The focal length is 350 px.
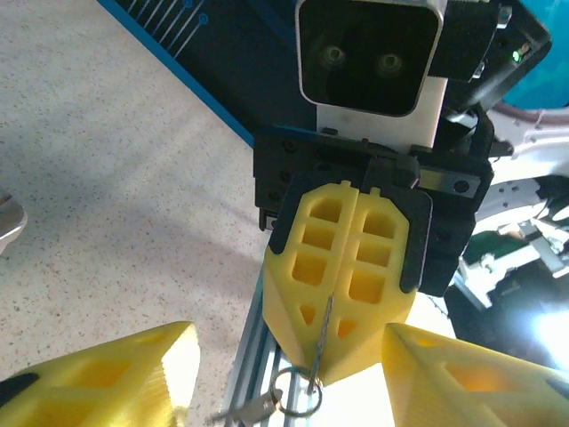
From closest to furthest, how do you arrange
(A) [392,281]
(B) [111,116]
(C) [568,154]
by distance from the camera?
(A) [392,281] < (C) [568,154] < (B) [111,116]

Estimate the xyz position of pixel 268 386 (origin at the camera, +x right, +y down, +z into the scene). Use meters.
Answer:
(-0.018, 0.194, 0.386)

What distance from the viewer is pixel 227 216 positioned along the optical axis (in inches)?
19.87

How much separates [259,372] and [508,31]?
1.232 feet

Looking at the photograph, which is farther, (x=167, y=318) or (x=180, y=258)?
(x=180, y=258)

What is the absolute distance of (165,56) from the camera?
2.136ft

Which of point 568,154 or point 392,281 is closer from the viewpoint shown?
point 392,281

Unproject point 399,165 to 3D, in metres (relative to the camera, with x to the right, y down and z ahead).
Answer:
(0.045, -0.019, 0.136)

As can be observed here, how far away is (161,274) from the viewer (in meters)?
0.37

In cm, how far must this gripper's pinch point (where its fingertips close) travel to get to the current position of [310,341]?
1.0

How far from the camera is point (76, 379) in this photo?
0.215 ft

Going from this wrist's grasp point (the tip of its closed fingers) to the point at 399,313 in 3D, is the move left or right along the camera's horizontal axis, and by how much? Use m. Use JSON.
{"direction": "right", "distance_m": 0.033}

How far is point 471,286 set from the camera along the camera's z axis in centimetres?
126.4

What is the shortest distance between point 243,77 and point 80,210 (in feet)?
1.47

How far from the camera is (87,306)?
29.4 cm

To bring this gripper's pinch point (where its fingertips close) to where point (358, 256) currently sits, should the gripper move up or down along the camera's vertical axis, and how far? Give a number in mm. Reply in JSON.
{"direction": "up", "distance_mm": 20}

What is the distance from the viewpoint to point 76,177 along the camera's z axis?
0.36m

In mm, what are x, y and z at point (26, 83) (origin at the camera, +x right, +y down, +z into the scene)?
(-285, -143, 378)

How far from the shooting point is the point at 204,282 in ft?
1.32

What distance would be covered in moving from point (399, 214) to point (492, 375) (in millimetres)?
63

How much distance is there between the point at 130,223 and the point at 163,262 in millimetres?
55

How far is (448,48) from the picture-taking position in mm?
108

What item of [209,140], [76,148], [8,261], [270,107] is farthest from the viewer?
[270,107]

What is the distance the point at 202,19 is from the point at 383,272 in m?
0.67

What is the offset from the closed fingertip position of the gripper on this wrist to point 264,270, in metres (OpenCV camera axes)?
(-0.008, -0.016, 0.019)

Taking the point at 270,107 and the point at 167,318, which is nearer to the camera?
the point at 167,318

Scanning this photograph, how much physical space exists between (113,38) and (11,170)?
33.9 cm
